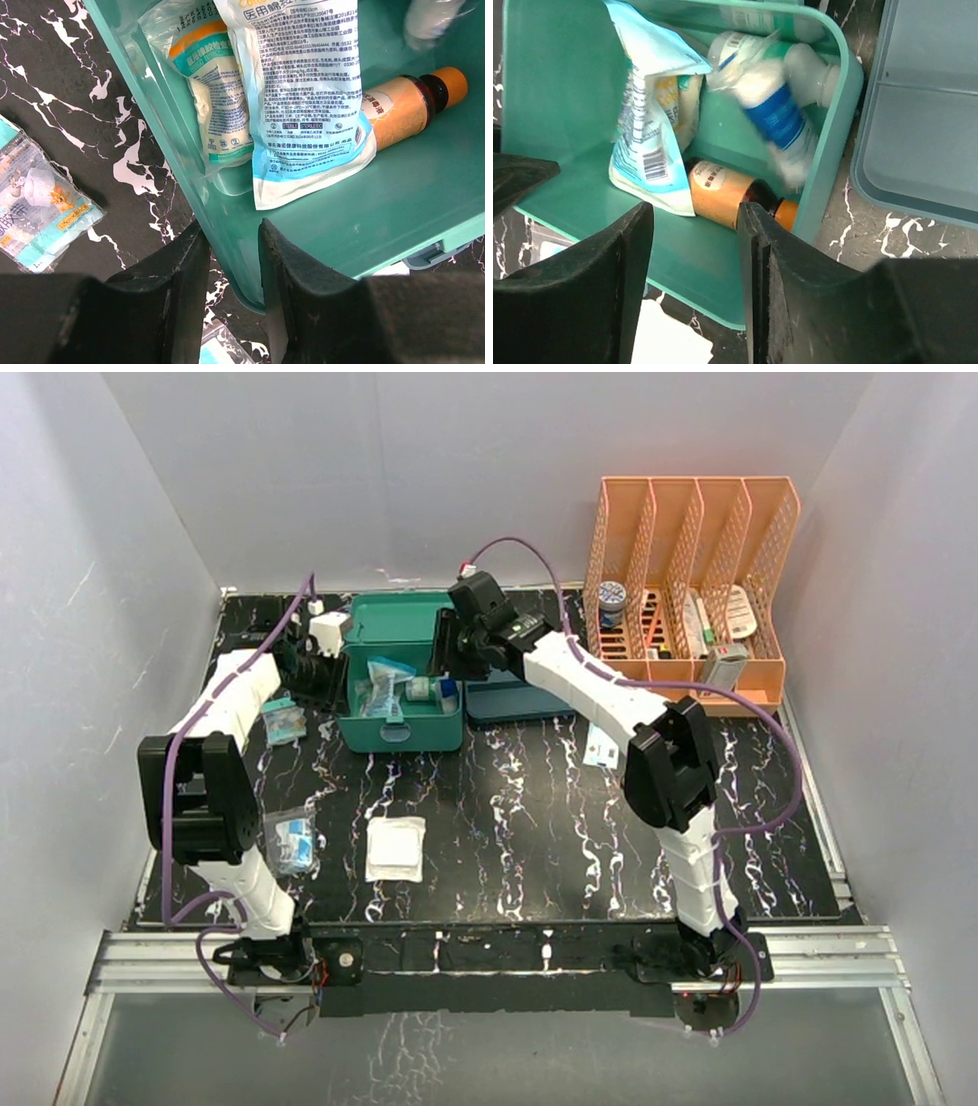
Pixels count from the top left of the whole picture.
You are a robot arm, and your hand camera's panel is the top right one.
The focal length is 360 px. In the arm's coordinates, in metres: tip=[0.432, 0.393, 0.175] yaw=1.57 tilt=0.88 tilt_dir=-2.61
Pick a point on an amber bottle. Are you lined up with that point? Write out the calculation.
Amber bottle: at (723, 191)
Spot straight below the gripper: (781, 170)
Offset right in the image ≈ -0.043 m
Offset up in the image ≈ -0.019 m
Image right, in the arm's axes = (cos(yaw), sin(yaw)) = (cos(1.57), sin(1.57)) = (0.001, 1.000)
Image up, in the arm's axes = (-sin(yaw), cos(yaw)) = (-1.000, 0.001)
Move = offset right × image right + offset up × image up = -0.043 × (0.001, 1.000) + (-0.019) × (-1.000, 0.001) = (0.019, -0.043) m
New position = tip + move = (0.432, 0.393) + (0.019, -0.043) = (0.451, 0.350) m
Length of the move = √(0.019² + (-0.043)²) = 0.047 m
Lined up (within 0.02 m)? 0.047 ≥ 0.02, so no
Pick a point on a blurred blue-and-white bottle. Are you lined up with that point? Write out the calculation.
Blurred blue-and-white bottle: at (777, 118)
Spot straight below the gripper: (781, 170)
Offset right in the image ≈ 0.007 m
Offset up in the image ≈ 0.036 m
Image right, in the arm's axes = (cos(yaw), sin(yaw)) = (cos(1.57), sin(1.57)) = (0.001, 1.000)
Image up, in the arm's axes = (-sin(yaw), cos(yaw)) = (-1.000, 0.001)
Move = offset right × image right + offset up × image up = 0.007 × (0.001, 1.000) + 0.036 × (-1.000, 0.001) = (-0.036, 0.007) m
New position = tip + move = (0.432, 0.393) + (-0.036, 0.007) = (0.396, 0.400) m
Length of the move = √((-0.036)² + 0.007²) = 0.037 m
Lined up (within 0.02 m)? 0.037 ≥ 0.02, so no
